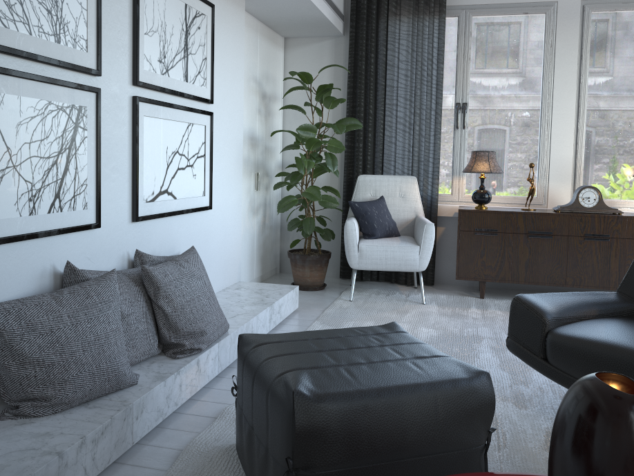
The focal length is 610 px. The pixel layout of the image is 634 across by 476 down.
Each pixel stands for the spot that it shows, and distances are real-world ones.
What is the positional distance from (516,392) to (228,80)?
223 centimetres

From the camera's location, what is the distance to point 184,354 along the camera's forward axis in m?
2.34

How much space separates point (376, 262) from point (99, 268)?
80.8 inches

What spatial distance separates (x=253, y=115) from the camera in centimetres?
420

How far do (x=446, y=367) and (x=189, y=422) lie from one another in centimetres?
97

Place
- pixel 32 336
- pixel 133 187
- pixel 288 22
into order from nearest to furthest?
pixel 32 336 < pixel 133 187 < pixel 288 22

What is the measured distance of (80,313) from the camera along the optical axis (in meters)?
1.91

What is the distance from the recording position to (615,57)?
4277mm

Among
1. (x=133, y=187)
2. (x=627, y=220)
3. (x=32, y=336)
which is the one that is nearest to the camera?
(x=32, y=336)

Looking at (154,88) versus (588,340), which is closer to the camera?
(588,340)

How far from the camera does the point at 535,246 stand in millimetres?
4062

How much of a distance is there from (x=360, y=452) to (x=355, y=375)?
0.18 metres

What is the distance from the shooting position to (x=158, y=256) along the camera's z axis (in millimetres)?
2640

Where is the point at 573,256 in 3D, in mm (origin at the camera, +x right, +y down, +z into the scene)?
(1662, 119, 4012)

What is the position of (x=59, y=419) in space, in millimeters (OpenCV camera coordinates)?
(-735, 516, 1766)

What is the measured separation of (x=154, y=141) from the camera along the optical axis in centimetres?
265

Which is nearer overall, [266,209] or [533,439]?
[533,439]

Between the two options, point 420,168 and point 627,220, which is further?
point 420,168

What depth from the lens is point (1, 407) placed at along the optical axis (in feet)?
6.00

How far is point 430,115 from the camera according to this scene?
14.7 ft

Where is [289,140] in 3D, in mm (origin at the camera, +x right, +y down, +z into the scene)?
(-219, -782, 4878)

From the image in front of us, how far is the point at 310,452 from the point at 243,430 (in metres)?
0.42

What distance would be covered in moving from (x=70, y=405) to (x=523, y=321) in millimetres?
1499
